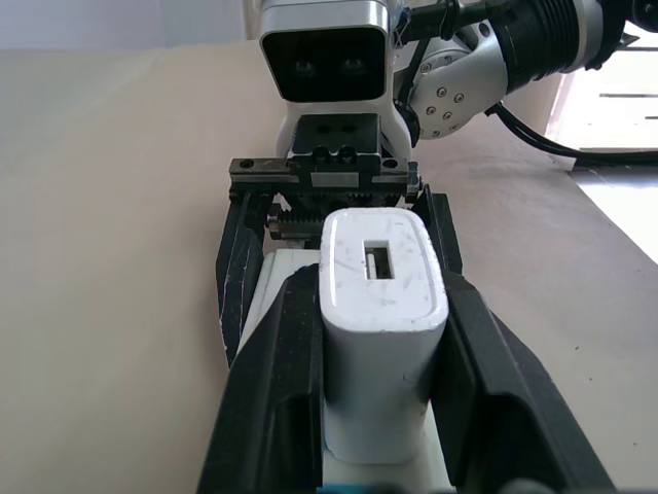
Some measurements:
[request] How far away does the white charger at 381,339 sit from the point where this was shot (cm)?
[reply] 7 cm.
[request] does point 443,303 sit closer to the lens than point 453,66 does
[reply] Yes.
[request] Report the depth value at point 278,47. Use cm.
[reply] 13 cm.
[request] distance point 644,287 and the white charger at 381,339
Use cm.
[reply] 21 cm.
